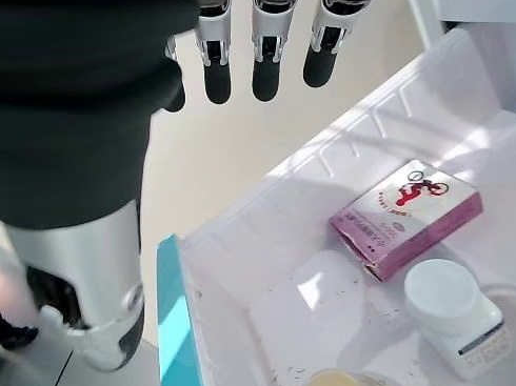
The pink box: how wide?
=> 7.6 centimeters
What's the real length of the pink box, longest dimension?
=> 10.8 centimeters
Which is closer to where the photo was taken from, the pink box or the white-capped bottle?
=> The white-capped bottle
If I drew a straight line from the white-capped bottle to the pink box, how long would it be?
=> 11.5 centimeters
